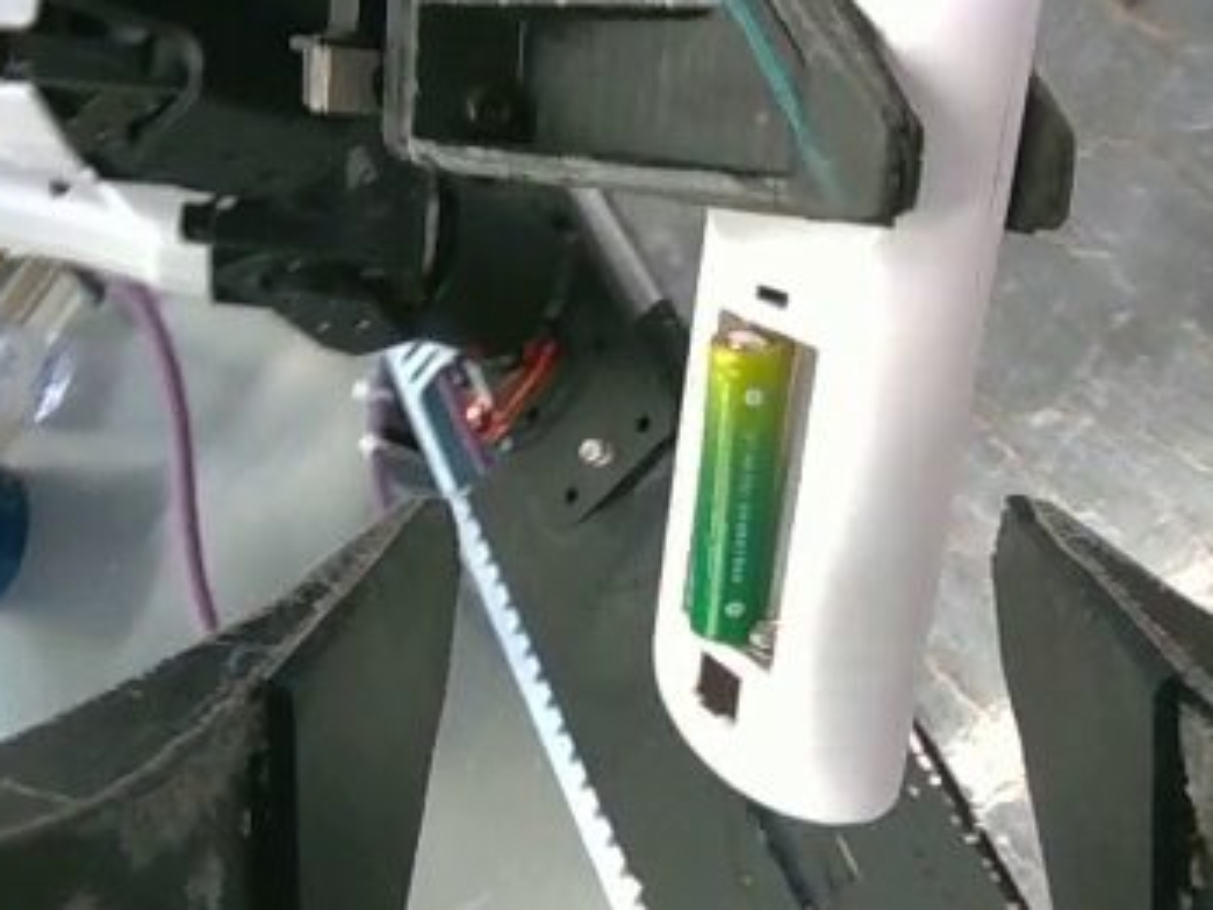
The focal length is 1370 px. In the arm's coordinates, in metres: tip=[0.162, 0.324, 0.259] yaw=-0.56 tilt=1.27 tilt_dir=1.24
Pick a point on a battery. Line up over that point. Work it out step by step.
Battery: pixel (751, 364)
Where the gripper would land: (852, 557)
Gap right in the image: about -0.008 m
Gap up in the image: about 0.024 m
Image right, in the arm's axes = (cos(yaw), sin(yaw)) = (cos(-0.56), sin(-0.56)) = (0.847, -0.531)
Image up, in the arm's axes = (-sin(yaw), cos(yaw)) = (0.531, 0.847)
Move = gap right * image right + gap up * image up = -0.008 * (0.847, -0.531) + 0.024 * (0.531, 0.847) = (0.006, 0.025) m
Goal = tip + move = (0.162, 0.324) + (0.006, 0.025) = (0.168, 0.349) m
Length of the move = sqrt(0.006^2 + 0.025^2) = 0.026 m
Lined up before moving (within 0.02 m)? 0.026 >= 0.02, so no
